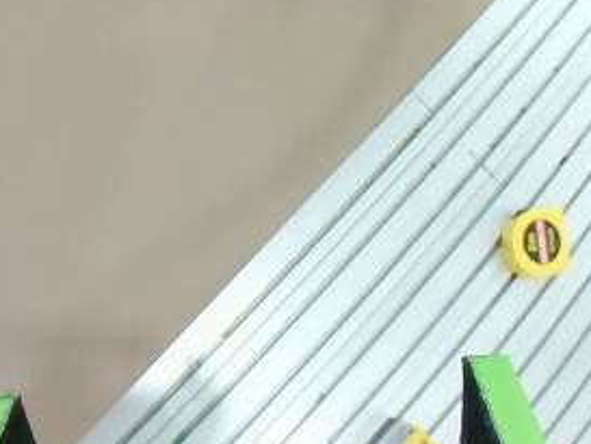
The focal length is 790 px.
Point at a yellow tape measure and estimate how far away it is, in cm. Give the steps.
Location: (537, 239)
Edge pixels: (531, 208), (539, 277)
Apparent span = √((539 - 531)² + (277 - 208)²) = 69 px
True span ≈ 6.0 cm
Distance from the camera = focal length · true span / apparent span = 790 · 6.0 / 69 = 68.7 cm
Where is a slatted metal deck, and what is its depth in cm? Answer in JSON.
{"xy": [581, 72], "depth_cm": 70.8}
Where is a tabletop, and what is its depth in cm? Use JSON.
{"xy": [83, 115], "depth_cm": 47.3}
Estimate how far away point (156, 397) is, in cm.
59.1
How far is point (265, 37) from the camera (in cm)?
50.4
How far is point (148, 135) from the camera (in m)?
0.478
